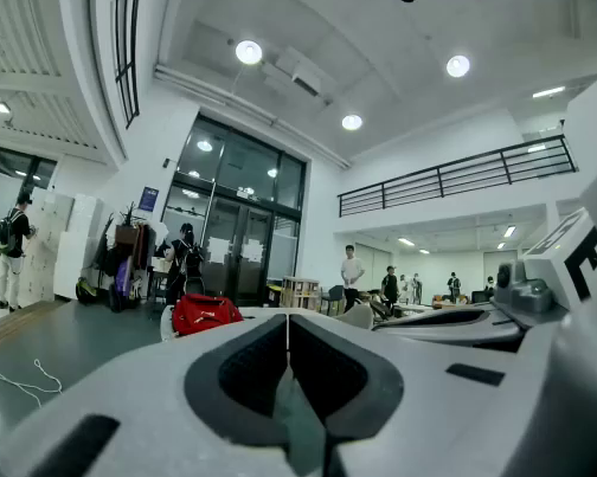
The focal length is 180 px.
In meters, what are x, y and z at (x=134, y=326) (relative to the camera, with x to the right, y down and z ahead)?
(-2.091, 1.178, 1.669)

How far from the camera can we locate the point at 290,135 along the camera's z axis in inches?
180.07

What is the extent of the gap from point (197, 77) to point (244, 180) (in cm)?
295.3

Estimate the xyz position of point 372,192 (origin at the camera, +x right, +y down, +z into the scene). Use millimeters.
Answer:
(2131, -1305, 4877)

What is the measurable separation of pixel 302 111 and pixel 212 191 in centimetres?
320.8

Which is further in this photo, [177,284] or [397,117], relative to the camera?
[397,117]

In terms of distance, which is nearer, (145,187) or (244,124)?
(145,187)

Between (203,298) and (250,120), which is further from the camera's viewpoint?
(250,120)

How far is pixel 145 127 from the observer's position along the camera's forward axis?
2.491 metres

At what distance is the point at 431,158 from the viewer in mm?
3688

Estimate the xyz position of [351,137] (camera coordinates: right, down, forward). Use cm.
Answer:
(164.4, -304.7, 492.7)

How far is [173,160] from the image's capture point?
2912 millimetres

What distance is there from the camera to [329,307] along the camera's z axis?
4503 millimetres

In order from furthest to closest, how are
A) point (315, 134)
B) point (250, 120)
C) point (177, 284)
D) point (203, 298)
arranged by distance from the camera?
point (315, 134)
point (250, 120)
point (177, 284)
point (203, 298)

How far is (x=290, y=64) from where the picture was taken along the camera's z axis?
2842 mm

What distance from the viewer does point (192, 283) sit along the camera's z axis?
2.081 m

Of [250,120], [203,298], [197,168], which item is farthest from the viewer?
[250,120]

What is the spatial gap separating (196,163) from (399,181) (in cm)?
509.4

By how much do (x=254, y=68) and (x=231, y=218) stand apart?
360.6 centimetres

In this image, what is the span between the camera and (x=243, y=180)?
4.246m

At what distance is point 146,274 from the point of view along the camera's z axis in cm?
244.9

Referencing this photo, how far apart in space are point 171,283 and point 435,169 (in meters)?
5.662

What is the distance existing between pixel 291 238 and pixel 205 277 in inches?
98.68
